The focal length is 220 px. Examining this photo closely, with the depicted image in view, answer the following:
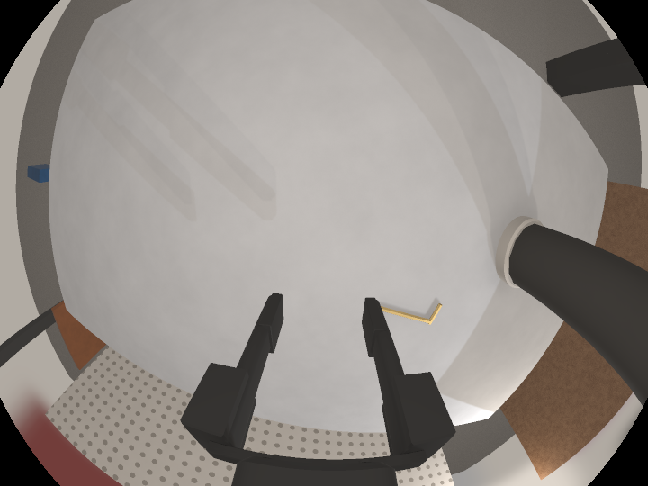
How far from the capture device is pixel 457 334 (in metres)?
0.240

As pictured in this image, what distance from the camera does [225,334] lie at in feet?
0.788

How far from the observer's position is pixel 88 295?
0.238 meters

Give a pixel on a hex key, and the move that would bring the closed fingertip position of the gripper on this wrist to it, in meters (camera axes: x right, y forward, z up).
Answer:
[413,316], offset (0.100, 0.050, -0.027)

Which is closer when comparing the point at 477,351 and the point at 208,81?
the point at 208,81

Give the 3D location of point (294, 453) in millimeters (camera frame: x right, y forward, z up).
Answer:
(-73, 381, -528)

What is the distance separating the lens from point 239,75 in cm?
16.3

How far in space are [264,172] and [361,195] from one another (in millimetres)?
90

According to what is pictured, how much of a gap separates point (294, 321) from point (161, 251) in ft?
0.576

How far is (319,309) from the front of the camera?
8.95 inches

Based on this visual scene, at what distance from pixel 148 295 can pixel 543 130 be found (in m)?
0.571

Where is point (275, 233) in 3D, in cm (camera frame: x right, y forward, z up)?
(-4.5, 20.6, 0.9)

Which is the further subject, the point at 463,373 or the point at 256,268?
the point at 463,373

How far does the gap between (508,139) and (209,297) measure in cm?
38.7

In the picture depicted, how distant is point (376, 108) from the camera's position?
0.173 meters

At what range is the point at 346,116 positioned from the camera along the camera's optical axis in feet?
0.577

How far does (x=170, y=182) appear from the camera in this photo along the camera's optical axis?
0.626 ft

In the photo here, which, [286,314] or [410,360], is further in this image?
[410,360]
